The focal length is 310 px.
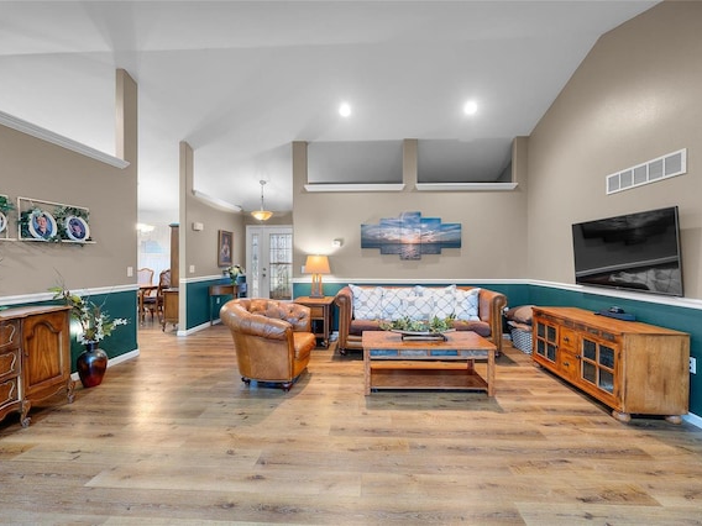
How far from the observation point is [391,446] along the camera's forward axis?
221 centimetres

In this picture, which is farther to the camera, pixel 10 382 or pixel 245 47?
pixel 245 47

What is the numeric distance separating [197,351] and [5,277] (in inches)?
87.3

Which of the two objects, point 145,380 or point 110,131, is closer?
point 145,380

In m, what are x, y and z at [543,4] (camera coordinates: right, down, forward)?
(1.89, -2.53, 3.02)

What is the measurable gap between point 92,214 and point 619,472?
534 cm

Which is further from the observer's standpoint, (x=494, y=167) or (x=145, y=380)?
(x=494, y=167)

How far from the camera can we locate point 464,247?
528 cm

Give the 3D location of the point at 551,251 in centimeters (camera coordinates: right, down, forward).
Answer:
(293, -17, 448)

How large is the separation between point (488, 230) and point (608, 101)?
2.27 m

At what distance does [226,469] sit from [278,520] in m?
0.56

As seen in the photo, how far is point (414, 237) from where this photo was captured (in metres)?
5.28

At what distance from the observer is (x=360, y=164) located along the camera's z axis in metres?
6.14

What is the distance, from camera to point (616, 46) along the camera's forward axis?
331cm

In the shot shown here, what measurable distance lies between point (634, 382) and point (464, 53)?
12.7 ft

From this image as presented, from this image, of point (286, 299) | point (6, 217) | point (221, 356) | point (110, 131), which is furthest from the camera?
point (286, 299)

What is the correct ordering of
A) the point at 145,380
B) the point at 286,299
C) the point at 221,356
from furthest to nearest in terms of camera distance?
the point at 286,299, the point at 221,356, the point at 145,380

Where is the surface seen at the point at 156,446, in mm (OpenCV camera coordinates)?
(-1375, 1302, 2257)

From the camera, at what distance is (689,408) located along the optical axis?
97.9 inches

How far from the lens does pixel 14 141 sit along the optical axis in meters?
2.92

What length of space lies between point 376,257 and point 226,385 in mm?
3030

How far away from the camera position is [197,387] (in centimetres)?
329

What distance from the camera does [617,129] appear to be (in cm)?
331
